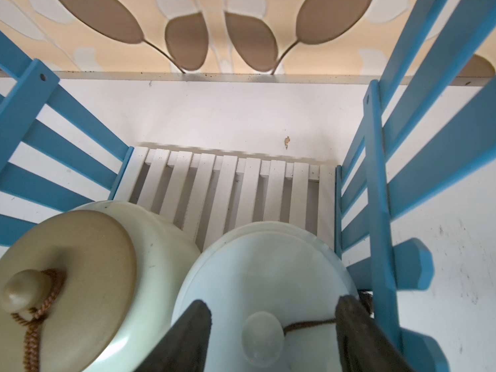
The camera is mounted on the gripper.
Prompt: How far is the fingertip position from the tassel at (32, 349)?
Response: 5.3 inches

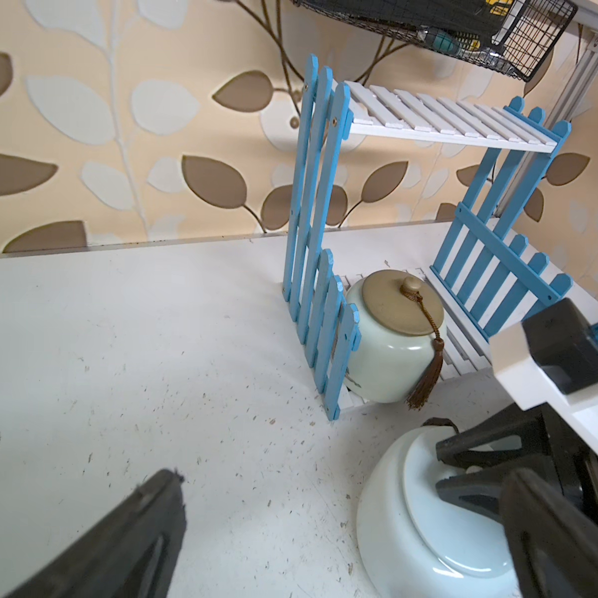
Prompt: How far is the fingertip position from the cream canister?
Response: 10.2 inches

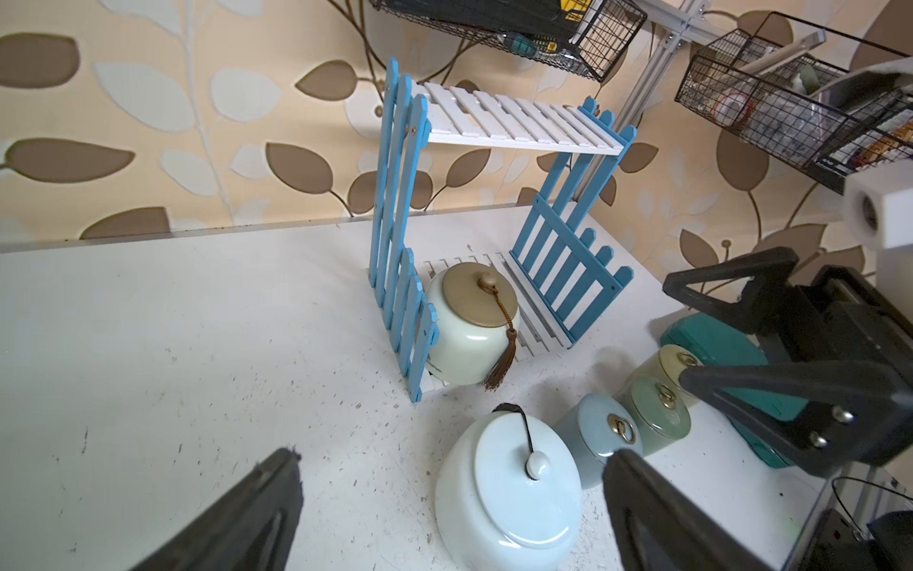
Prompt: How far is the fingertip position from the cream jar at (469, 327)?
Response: 10.4 inches

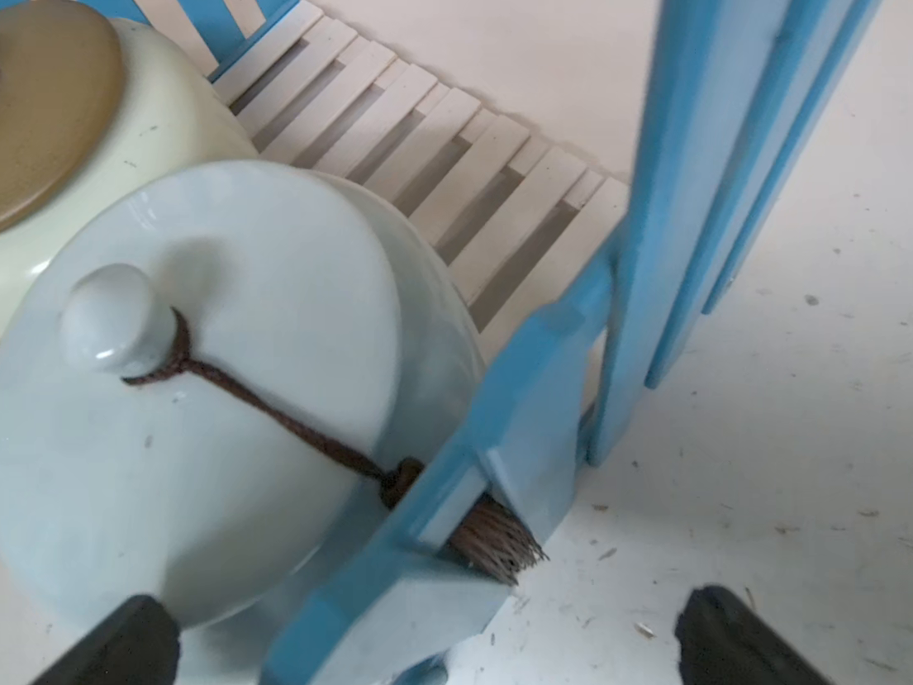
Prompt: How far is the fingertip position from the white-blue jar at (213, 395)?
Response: 2.3 inches

